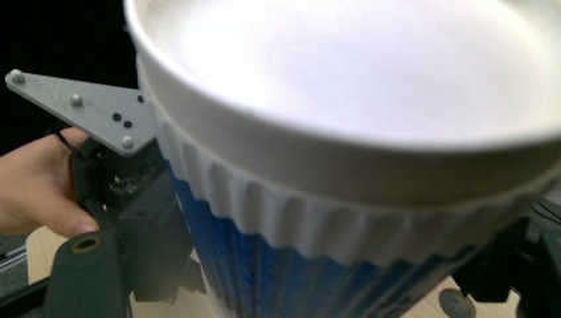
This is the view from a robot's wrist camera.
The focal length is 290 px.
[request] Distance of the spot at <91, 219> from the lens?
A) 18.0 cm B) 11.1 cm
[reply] A
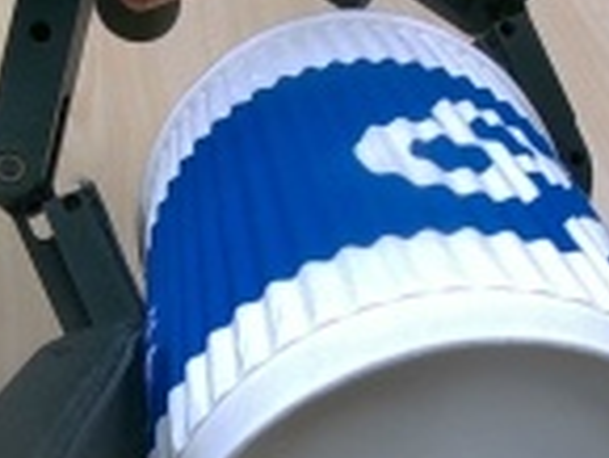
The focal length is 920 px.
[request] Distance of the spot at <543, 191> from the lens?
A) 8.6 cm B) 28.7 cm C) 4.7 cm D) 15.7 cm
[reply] A
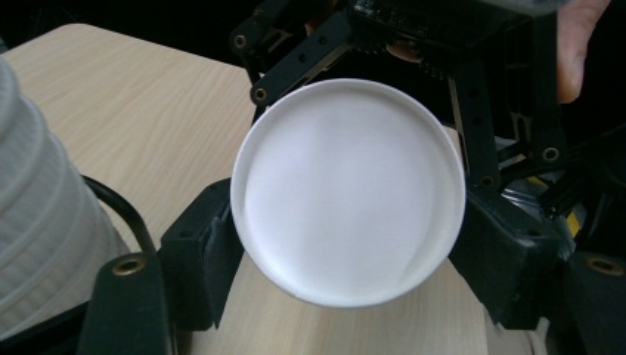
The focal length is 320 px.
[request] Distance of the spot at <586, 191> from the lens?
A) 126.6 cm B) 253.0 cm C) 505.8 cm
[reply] A
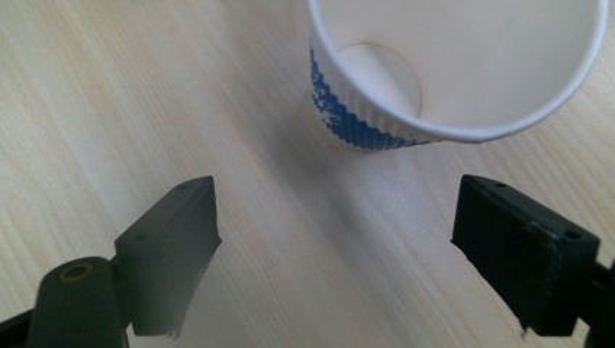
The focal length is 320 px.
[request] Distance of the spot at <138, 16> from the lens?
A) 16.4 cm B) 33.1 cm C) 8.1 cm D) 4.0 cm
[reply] A
